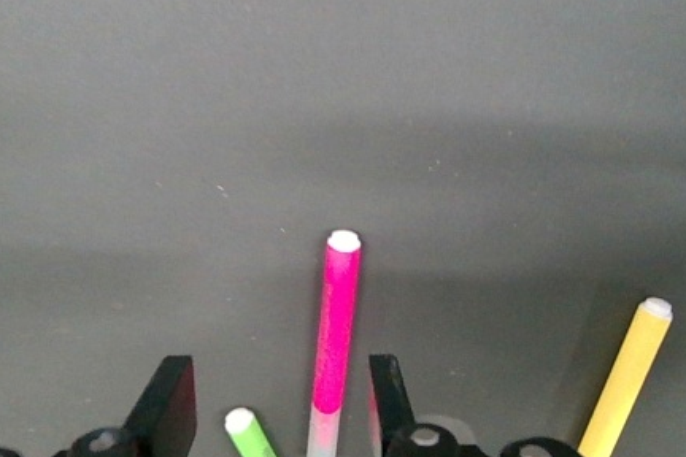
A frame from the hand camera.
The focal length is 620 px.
Operator: how much further does the gripper need to advance to be level with the pink marker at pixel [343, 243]
Measure in centimeters.
Robot: 13.3 centimetres
Operator: From the wrist camera view, is the pink marker on the gripper's left side? (Y/N)
Robot: N
Operator: Tell me whether the hand should shift up or down, as the wrist camera sees it, to point at the pink marker.
Robot: up
